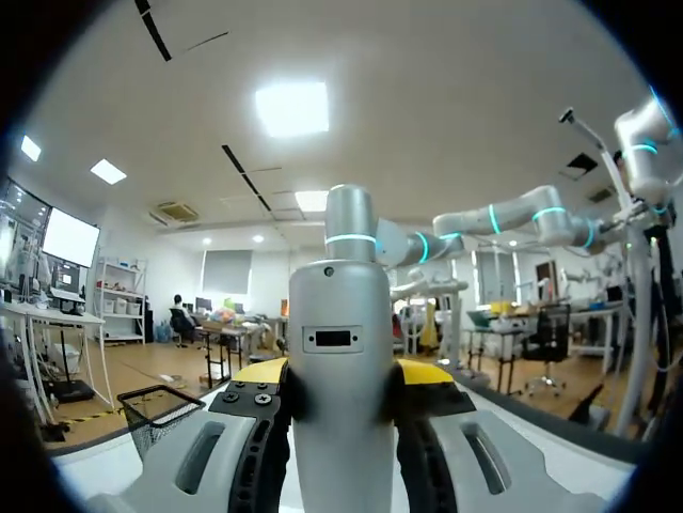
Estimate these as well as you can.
Q: What's the depth of the point at (474, 202) in this frame? A rough figure will do.
A: Around 3.3 meters.
Q: What's the depth of the point at (509, 284) in this frame? A rough figure will do.
A: Around 4.0 meters.
Q: What's the depth of the point at (252, 86) in this frame? A rough figure will do.
A: Around 1.3 meters.
Q: What's the depth of the point at (278, 324) in this frame? A rough figure will do.
A: Around 4.6 meters.
